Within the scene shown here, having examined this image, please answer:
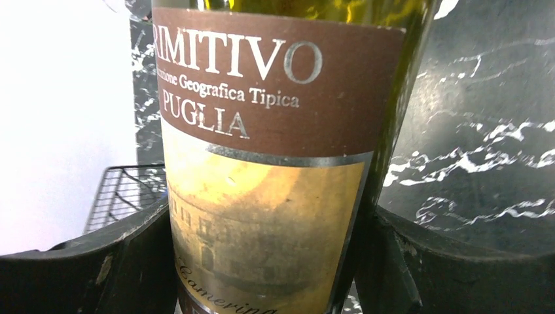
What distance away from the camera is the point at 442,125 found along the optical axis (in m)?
0.241

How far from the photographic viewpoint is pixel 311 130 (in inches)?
2.37

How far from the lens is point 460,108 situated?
23.2 centimetres

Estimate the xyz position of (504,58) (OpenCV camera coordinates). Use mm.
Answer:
(178, -77, 214)

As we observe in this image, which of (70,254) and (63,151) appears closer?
(70,254)

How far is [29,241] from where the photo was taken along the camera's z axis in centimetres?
49.4

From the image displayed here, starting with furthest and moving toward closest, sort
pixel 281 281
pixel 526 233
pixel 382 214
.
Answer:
pixel 526 233, pixel 382 214, pixel 281 281

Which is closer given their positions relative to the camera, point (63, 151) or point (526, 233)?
point (526, 233)

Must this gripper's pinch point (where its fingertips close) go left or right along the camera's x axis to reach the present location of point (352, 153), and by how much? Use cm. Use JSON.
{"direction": "right", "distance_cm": 2.1}

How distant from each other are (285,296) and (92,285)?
0.159 feet

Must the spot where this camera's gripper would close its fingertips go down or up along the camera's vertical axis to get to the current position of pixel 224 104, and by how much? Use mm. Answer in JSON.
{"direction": "up", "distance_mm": 29}

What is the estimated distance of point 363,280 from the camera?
0.379ft

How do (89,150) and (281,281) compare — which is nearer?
(281,281)

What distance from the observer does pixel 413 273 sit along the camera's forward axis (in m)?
0.075

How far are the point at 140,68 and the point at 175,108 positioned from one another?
24.49 inches

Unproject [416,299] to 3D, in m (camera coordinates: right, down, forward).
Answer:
(0.038, 0.037, 0.074)

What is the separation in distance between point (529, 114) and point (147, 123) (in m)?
0.584

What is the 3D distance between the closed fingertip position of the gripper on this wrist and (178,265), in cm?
6.4

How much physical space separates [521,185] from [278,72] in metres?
0.242

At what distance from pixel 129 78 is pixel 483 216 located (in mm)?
678

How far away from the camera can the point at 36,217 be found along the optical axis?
0.504 m

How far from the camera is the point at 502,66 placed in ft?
0.703

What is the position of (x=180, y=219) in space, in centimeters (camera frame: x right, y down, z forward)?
(-2.6, 1.7, 8.1)

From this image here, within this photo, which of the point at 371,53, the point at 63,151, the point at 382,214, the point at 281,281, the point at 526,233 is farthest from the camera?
the point at 63,151

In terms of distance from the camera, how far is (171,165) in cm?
7.8

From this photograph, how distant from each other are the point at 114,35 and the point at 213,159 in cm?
71.8

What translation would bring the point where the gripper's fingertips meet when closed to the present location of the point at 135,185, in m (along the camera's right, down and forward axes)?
(-0.297, 0.039, 0.469)
